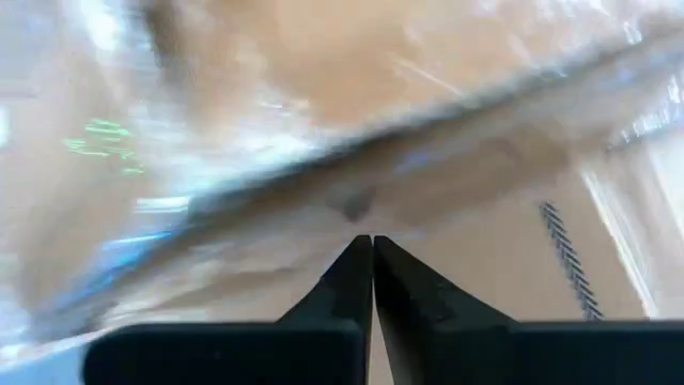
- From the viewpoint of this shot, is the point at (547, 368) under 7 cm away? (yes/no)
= yes
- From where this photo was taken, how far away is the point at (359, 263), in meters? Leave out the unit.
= 0.084
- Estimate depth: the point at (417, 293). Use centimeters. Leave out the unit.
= 6.8
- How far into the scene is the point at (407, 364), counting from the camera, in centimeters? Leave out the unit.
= 7.0
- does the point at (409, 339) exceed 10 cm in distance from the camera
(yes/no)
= no
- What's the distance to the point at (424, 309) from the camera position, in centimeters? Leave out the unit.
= 6.3
